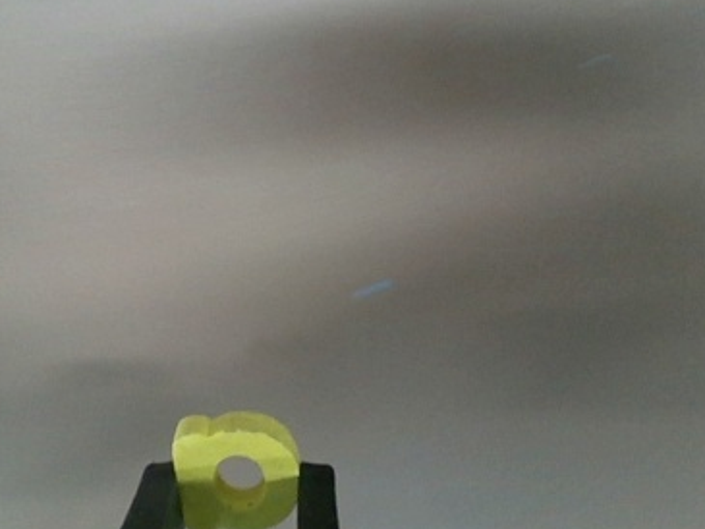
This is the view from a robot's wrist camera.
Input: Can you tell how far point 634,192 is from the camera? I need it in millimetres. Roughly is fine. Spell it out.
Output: one hundred eighty-eight millimetres
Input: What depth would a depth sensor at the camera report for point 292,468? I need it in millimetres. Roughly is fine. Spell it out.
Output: one hundred fifty-four millimetres
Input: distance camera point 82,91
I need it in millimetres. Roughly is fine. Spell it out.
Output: one hundred seventy-nine millimetres
